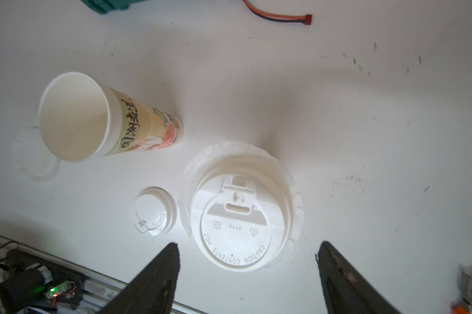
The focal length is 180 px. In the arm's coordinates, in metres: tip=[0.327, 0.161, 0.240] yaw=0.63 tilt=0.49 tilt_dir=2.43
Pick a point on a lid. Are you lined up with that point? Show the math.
Lid: pixel (235, 216)
Spot straight below the gripper: (254, 218)
Gap right in the image: about -0.017 m
Gap up in the image: about 0.000 m
Image right, in the arm's axes = (cos(yaw), sin(yaw)) = (cos(0.63), sin(0.63)) = (0.808, 0.589)
Image up, in the arm's axes = (-sin(yaw), cos(yaw)) = (-0.589, 0.808)
Move = gap right * image right + gap up * image up = -0.017 * (0.808, 0.589) + 0.000 * (-0.589, 0.808) = (-0.014, -0.010) m
Goal = tip + move = (0.327, 0.161) + (-0.014, -0.010) = (0.313, 0.151) m
Length of the move = sqrt((-0.014)^2 + (-0.010)^2) = 0.017 m
Lined up (within 0.02 m)? 0.017 < 0.02, so yes
